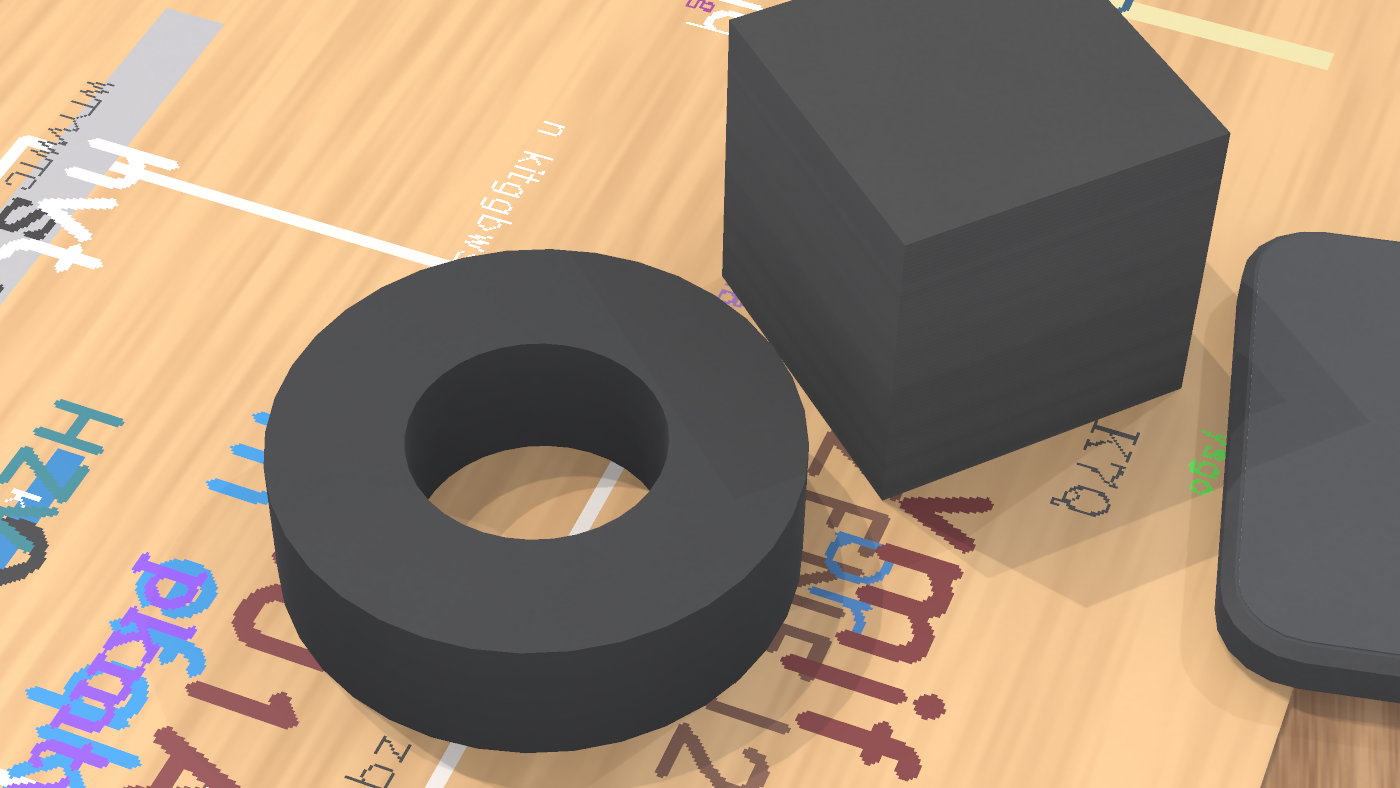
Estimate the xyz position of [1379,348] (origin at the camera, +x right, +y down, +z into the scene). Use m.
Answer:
(0.088, -0.006, 0.389)

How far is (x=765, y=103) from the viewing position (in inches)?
14.68

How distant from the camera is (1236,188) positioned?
0.422 metres

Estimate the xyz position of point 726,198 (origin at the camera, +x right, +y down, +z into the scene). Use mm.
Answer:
(4, -26, 397)

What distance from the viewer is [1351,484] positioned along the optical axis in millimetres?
373

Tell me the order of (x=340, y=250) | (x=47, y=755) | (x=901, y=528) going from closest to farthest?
(x=47, y=755)
(x=901, y=528)
(x=340, y=250)

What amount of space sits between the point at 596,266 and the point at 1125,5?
110 mm

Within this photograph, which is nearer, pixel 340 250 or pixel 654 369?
pixel 654 369

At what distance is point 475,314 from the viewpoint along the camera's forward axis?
1.232 feet

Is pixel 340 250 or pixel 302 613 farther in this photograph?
pixel 340 250

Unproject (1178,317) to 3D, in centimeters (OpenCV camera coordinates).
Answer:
(6.1, -1.0, 38.3)

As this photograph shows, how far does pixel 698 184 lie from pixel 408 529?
9.0cm

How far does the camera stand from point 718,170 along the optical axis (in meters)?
0.423

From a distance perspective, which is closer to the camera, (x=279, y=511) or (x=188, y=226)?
(x=279, y=511)

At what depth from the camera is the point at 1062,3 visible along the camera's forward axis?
37.8 centimetres

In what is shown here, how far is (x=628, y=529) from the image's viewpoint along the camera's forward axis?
1.154 feet

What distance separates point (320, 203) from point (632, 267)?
0.057m

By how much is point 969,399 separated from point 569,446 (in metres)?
0.052

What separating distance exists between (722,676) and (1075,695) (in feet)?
0.140

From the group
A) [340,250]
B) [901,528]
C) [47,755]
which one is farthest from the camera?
[340,250]

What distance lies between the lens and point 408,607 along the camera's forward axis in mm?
343

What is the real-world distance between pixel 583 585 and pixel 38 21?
0.492ft

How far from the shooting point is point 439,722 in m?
0.351
